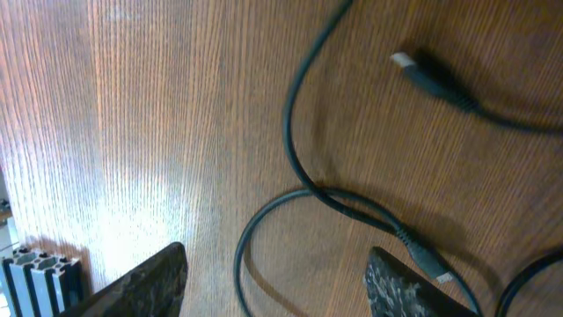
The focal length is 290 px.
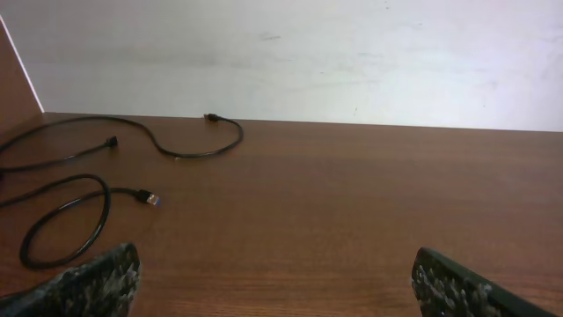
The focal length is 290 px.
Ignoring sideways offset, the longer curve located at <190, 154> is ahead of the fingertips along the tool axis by 0.369 m.
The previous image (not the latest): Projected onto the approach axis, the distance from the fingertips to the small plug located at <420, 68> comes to 0.091 m.
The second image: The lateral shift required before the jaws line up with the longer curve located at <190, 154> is 0.157 m left.
